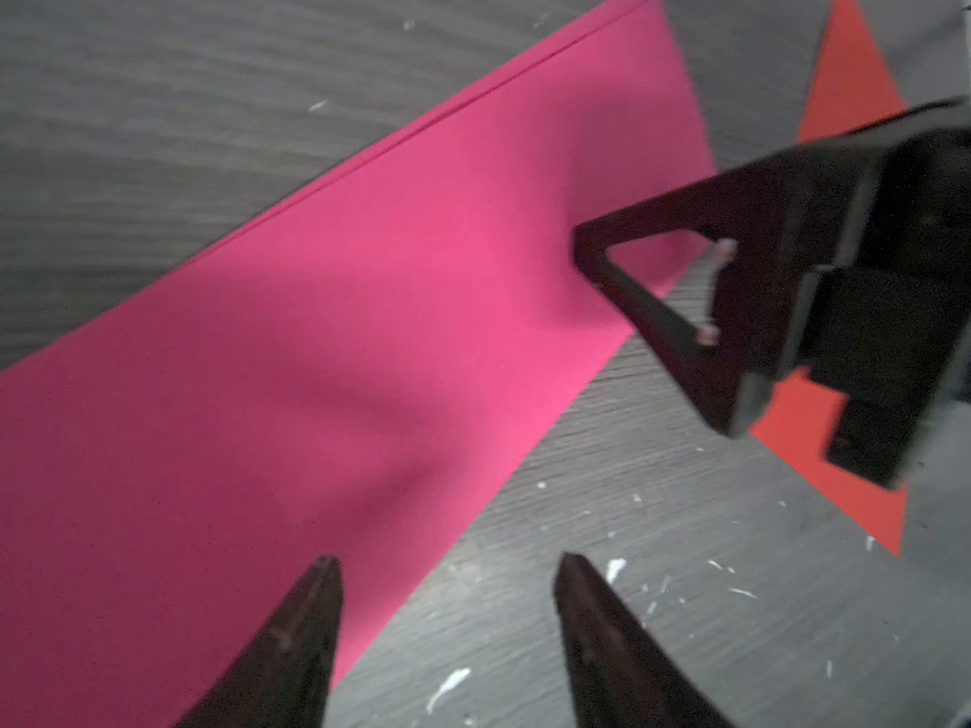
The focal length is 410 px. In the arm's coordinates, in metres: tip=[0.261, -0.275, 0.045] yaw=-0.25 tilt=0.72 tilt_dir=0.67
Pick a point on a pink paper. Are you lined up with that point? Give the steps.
Pink paper: pixel (307, 403)
Where the gripper would land, going straight down: (395, 541)
Gap right in the picture ≈ -0.025 m
Gap up in the picture ≈ 0.039 m
Picture right, in the arm's axes = (cos(yaw), sin(yaw)) = (cos(-0.25), sin(-0.25)) = (0.969, -0.247)
Picture up, in the arm's axes = (-sin(yaw), cos(yaw)) = (0.247, 0.969)
Move = gap right × picture right + gap up × picture up = -0.025 × (0.969, -0.247) + 0.039 × (0.247, 0.969) = (-0.015, 0.044) m
New position = tip + move = (0.261, -0.275) + (-0.015, 0.044) = (0.246, -0.231) m
Distance to move = √((-0.015)² + 0.044²) = 0.046 m
Lined up (within 0.02 m)? 0.046 ≥ 0.02, so no
